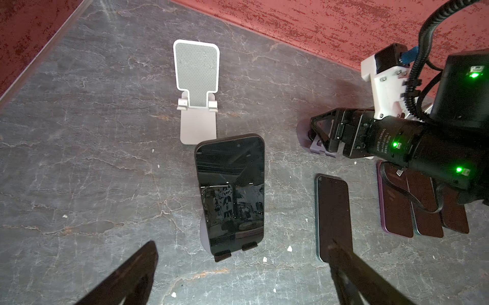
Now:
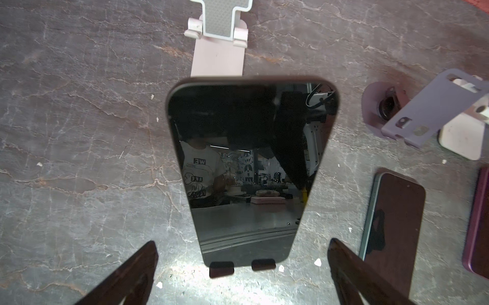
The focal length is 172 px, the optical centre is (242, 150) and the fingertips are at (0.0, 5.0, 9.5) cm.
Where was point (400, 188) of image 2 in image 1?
[331, 185]
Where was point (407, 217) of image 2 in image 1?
[340, 203]
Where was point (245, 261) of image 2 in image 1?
[237, 248]
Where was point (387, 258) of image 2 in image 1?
[334, 235]
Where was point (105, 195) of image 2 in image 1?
[122, 231]
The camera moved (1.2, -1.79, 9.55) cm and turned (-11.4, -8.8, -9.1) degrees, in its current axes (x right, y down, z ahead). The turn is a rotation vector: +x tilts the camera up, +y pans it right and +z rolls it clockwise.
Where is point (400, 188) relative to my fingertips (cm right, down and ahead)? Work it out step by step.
Match in image 1: (331, 185)
Lens distortion: small
Without the rotation = (331, 185) rotated by (11.4, 8.8, 9.1) degrees = (360, 169)
Disparity in x = 360 - 400 = -40 px
Pixels from centre = 360 - 242 = 118 px
Depth = (focal length * move right - pixels from centre * move ahead) / disparity = (172 * 1.2 - 118 * 9.55) / (-40) = (206.4 - 1126.9) / (-40) = -920.5 / (-40) = 23.0 cm
Right of the camera: about 21.2 cm
Down from the camera: about 4.7 cm
Offset = (right, down, depth) - fingertips = (21.2, 4.7, 23.0) - (0.0, 5.0, 9.5) = (21.2, -0.3, 13.5) cm
Between the fingers? no
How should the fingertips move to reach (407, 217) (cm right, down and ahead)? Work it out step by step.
Match in image 1: (340, 203)
Lens distortion: small
Without the rotation = (340, 203) rotated by (11.4, 8.8, 9.1) degrees = (364, 188)
Disparity in x = 364 - 407 = -43 px
Pixels from centre = 364 - 242 = 122 px
Depth = (focal length * move right - pixels from centre * move ahead) / disparity = (172 * 1.2 - 122 * 9.55) / (-43) = (206.4 - 1165.1) / (-43) = -958.7 / (-43) = 22.3 cm
Right of the camera: about 21.5 cm
Down from the camera: about 8.1 cm
Offset = (right, down, depth) - fingertips = (21.5, 8.1, 22.3) - (0.0, 5.0, 9.5) = (21.5, 3.1, 12.8) cm
Between the fingers? no
